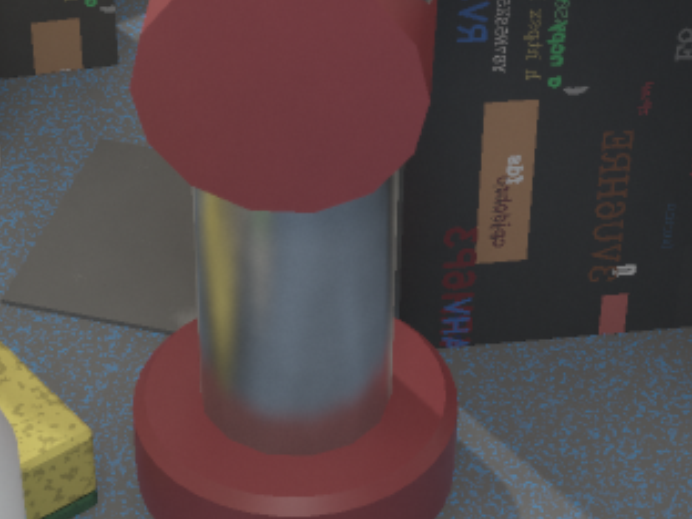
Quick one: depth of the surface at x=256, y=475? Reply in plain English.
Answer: Roughly 65.2 cm.
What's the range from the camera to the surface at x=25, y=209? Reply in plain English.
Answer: Estimated at 81.0 cm.
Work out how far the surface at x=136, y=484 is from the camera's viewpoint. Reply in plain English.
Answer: Close to 69.8 cm.
